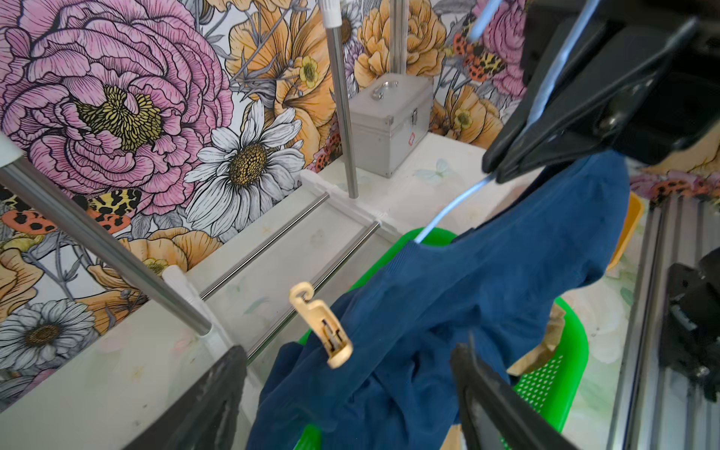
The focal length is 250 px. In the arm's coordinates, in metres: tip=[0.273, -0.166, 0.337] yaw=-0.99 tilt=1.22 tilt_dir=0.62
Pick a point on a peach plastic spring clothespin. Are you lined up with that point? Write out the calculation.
Peach plastic spring clothespin: pixel (341, 347)
Spot straight below the gripper: (374, 427)
Gap right in the image ~ -0.013 m
Gap up in the image ~ 0.023 m
Image right, in the arm's axes = (cos(yaw), sin(yaw)) = (cos(-0.99), sin(-0.99)) = (0.549, -0.836)
Image up, in the arm's axes = (-sin(yaw), cos(yaw)) = (0.836, 0.549)
Move = gap right * image right + gap up * image up = -0.013 * (0.549, -0.836) + 0.023 * (0.836, 0.549) = (0.012, 0.023) m
Target = tip + move = (0.273, -0.166) + (0.012, 0.023) = (0.285, -0.143) m
Length of the move = sqrt(0.012**2 + 0.023**2) = 0.026 m
Lined up (within 0.02 m)? 0.026 >= 0.02, so no
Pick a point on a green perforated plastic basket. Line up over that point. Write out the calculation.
Green perforated plastic basket: pixel (548, 386)
Spot straight below the gripper: (374, 427)
Gap right in the image ~ 0.200 m
Gap up in the image ~ 0.034 m
Image right, in the arm's axes = (cos(yaw), sin(yaw)) = (cos(-0.99), sin(-0.99)) = (0.549, -0.836)
Image up, in the arm's axes = (-sin(yaw), cos(yaw)) = (0.836, 0.549)
Move = gap right * image right + gap up * image up = 0.200 * (0.549, -0.836) + 0.034 * (0.836, 0.549) = (0.138, -0.149) m
Target = tip + move = (0.273, -0.166) + (0.138, -0.149) = (0.411, -0.315) m
Length of the move = sqrt(0.138**2 + (-0.149)**2) = 0.203 m
Already lined up (within 0.02 m)? 0.203 >= 0.02, so no
